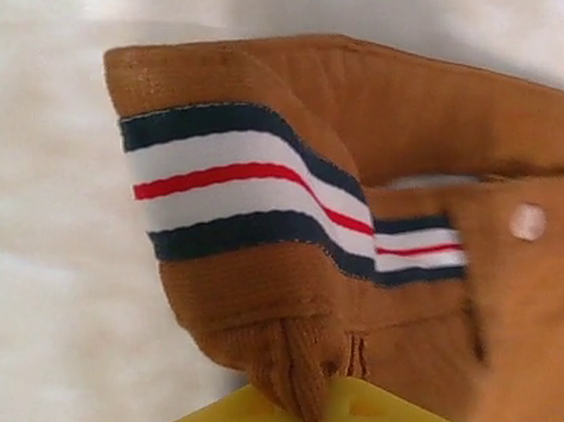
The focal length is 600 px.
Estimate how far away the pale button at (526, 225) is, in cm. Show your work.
Physical size ≈ 1.6 cm
Edges: (522, 239), (533, 205)
Size in pixels = sqrt((533 - 522)^2 + (239 - 205)^2) = 36 px
Depth = focal length * physical size / size in pixels = 600 * 1.6 / 36 = 26.7 cm
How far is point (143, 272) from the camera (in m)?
0.182
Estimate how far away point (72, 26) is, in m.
0.154
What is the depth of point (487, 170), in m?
0.248
